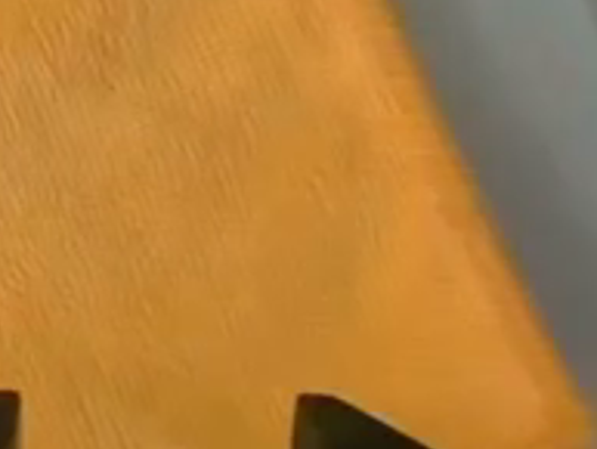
[request] Estimate depth: the spot at (159, 323).
(A) 35.9cm
(B) 18.9cm
[reply] (B) 18.9cm
[request] Work out how far the spot at (60, 131) is from the camera's viewpoint.
(A) 18.8cm
(B) 11.9cm
[reply] (A) 18.8cm
[request] How much distance separates the camera from the spot at (60, 249)?
(A) 18.6cm
(B) 10.3cm
[reply] (A) 18.6cm
[request] What distance separates the spot at (490, 178) from the camera?
(A) 44.8cm
(B) 20.5cm
(C) 30.3cm
(D) 13.8cm
[reply] (B) 20.5cm
[request] Looking at this photo, what's the depth of the spot at (496, 156)?
(A) 29.4cm
(B) 14.3cm
(C) 20.5cm
(D) 10.0cm
[reply] (C) 20.5cm
[request] Tell me how far into the scene the spot at (450, 63) sits, measured from the camera.
(A) 9.1cm
(B) 13.7cm
(C) 20.6cm
[reply] (C) 20.6cm
